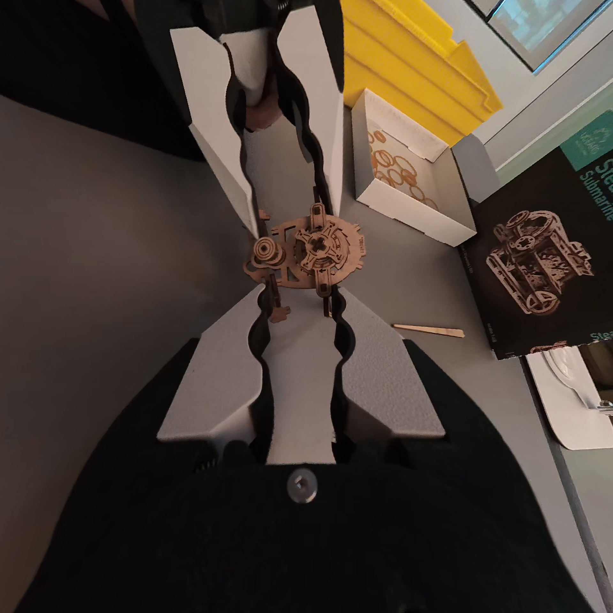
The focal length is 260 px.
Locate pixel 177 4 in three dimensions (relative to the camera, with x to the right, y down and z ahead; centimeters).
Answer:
(-6.1, -14.2, 12.1)

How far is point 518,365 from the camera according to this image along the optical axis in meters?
0.32

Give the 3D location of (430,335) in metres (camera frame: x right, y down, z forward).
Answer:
(0.128, 0.030, 0.265)

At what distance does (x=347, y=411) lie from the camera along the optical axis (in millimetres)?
71

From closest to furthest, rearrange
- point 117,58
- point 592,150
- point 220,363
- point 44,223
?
1. point 220,363
2. point 44,223
3. point 117,58
4. point 592,150

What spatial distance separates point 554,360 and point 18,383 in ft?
1.70

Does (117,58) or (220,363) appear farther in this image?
(117,58)

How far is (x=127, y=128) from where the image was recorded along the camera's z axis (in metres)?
0.19

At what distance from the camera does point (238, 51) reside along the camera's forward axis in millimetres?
149

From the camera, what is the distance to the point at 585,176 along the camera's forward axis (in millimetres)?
248

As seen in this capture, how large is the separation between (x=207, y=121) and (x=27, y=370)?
0.15m

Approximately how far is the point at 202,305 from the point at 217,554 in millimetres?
146

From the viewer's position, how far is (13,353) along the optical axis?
0.12 meters

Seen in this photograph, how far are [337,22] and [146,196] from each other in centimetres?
15.5

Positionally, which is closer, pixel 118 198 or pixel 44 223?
pixel 44 223

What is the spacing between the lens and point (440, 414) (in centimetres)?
6.7

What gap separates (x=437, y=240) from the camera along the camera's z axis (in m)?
0.35
